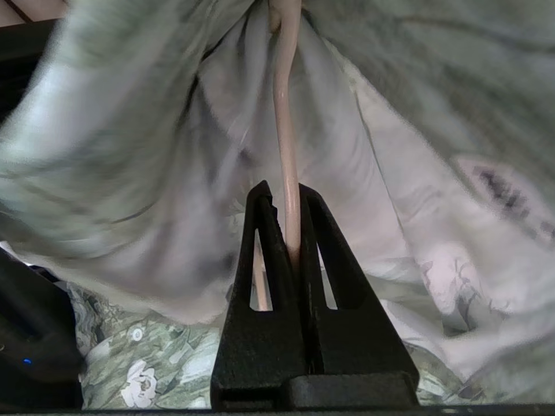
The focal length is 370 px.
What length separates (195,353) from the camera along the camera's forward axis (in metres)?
0.326

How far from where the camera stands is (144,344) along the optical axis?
0.352 m

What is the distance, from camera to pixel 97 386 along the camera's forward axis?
35.5 centimetres

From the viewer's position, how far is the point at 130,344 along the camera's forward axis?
358 millimetres

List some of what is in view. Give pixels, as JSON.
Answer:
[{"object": "cream wire hanger", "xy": [285, 144]}]

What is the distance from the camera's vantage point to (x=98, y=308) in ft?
1.286

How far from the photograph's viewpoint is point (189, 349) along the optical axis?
33.1cm
